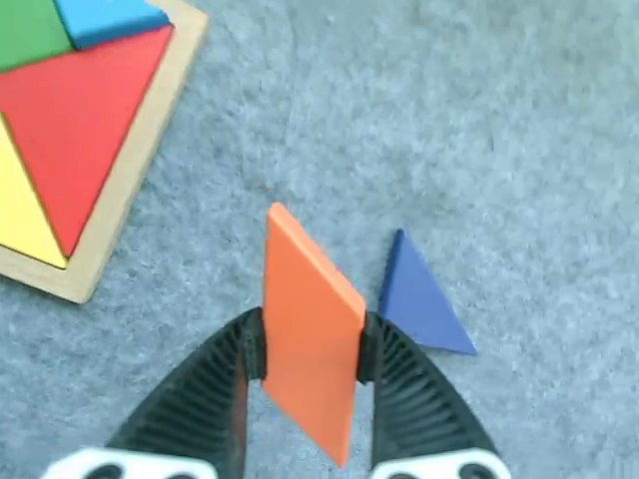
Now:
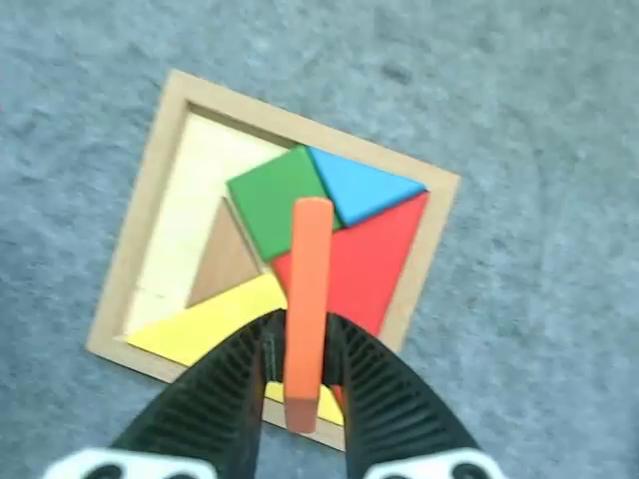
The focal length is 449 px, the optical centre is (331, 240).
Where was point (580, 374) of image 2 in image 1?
[321, 230]
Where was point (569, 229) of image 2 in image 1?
[316, 89]
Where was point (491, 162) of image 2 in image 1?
[245, 14]
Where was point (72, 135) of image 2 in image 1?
out of view
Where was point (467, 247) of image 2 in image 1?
[218, 96]
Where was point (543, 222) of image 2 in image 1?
[293, 79]
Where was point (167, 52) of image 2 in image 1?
out of view
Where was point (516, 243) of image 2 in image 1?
[266, 98]
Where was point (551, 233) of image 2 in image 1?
[300, 91]
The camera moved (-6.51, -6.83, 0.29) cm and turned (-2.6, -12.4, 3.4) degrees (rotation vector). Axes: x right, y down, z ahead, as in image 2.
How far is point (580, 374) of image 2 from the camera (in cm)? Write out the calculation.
Match in image 1: (321, 230)
Lens distortion: small
With the camera's turn undone = (321, 230) rotated by (2.6, 12.4, -3.4) degrees = (418, 207)
Disparity in y = 207 - 374 = -167 px
Pixels from centre = 207 - 240 = -33 px
Depth = (focal length * move down - pixels from centre * move ahead) / disparity = (449 * (-6.83) - (-33) * 0.29) / (-167) = (-3066.67 - (-9.57)) / (-167) = -3057.1 / (-167) = 18.3 cm
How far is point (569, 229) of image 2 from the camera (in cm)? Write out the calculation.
Match in image 1: (316, 89)
Lens distortion: small
With the camera's turn undone = (316, 89) rotated by (2.6, 12.4, -3.4) degrees = (405, 62)
Disparity in y = 62 - 229 = -167 px
Pixels from centre = 62 - 240 = -178 px
Depth = (focal length * move down - pixels from centre * move ahead) / disparity = (449 * (-6.83) - (-178) * 0.29) / (-167) = (-3066.67 - (-51.62)) / (-167) = -3015.05 / (-167) = 18.1 cm
